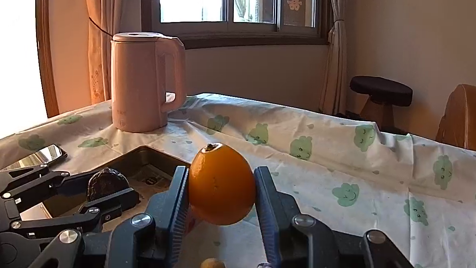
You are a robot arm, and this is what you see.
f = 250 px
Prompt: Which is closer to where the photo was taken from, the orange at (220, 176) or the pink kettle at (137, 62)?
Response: the orange

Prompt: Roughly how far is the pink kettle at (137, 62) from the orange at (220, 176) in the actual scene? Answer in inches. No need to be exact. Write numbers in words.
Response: eighteen inches

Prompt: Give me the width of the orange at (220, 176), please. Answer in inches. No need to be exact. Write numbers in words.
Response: one inch

